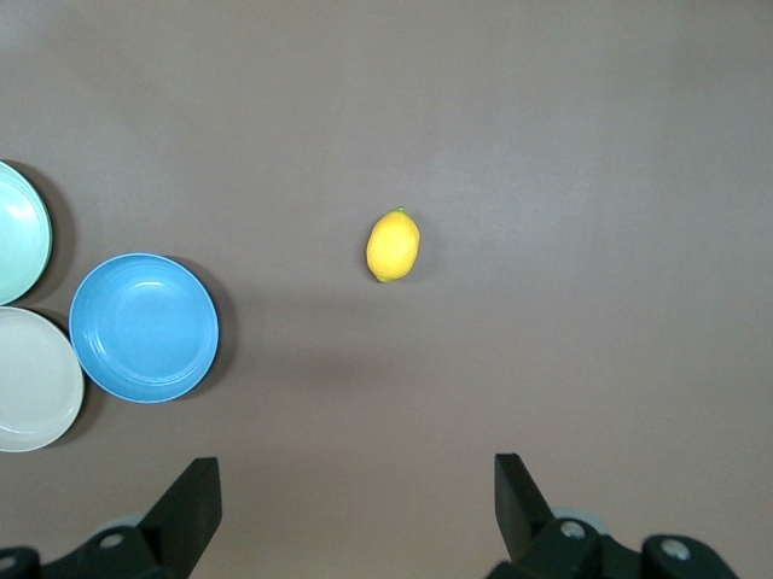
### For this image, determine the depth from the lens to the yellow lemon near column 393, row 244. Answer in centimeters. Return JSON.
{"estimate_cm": 54.3}

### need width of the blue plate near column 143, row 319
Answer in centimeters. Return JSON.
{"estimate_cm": 19.6}

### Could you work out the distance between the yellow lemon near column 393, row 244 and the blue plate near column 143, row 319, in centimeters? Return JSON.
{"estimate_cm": 35.6}

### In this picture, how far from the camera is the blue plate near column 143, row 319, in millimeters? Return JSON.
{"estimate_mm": 624}

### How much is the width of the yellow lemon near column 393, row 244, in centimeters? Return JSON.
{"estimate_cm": 7.3}

